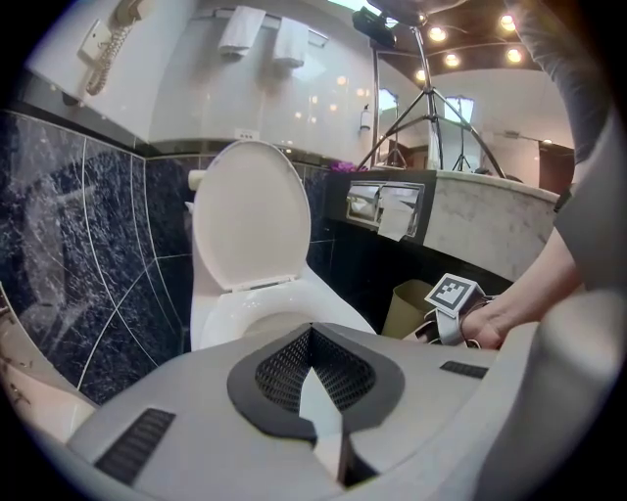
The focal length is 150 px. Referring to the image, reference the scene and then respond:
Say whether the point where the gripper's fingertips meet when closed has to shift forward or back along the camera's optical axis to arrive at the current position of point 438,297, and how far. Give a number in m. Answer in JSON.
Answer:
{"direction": "forward", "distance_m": 0.083}

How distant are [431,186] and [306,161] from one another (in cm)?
54.4

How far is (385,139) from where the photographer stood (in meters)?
0.48

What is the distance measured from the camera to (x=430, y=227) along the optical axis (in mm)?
362

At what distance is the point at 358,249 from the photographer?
105.2 cm

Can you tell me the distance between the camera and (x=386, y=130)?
0.80 meters

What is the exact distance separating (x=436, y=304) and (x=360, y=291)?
100.4 centimetres

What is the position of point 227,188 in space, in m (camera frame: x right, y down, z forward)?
(-0.232, -0.171, 0.367)

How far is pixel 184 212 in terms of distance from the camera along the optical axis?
18.76 inches

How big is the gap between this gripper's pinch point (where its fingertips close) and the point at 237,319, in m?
0.29

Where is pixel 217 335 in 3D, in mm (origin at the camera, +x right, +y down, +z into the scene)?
(-195, 180, 254)

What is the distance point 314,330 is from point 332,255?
861 mm

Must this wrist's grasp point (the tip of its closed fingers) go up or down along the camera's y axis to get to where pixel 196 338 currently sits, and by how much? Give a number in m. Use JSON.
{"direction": "down", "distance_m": 0.143}

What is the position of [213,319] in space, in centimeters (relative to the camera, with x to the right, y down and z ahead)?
(-22.5, 16.3, 28.7)

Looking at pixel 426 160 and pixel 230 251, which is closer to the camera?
pixel 230 251

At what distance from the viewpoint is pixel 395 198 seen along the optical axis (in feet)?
1.44

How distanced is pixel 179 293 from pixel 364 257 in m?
1.19

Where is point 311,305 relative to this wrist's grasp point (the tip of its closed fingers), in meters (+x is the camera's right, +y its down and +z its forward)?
(-0.007, 0.102, 0.279)

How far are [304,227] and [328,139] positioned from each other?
0.54m

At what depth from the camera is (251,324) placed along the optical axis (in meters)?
0.33

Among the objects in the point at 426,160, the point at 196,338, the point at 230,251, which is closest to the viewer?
the point at 196,338

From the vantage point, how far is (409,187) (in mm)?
393

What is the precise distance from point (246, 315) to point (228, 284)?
11.3 cm

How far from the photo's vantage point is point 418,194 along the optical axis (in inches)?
14.65

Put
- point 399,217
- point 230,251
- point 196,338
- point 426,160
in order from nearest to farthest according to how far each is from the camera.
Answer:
1. point 196,338
2. point 230,251
3. point 399,217
4. point 426,160

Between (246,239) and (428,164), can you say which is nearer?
(246,239)
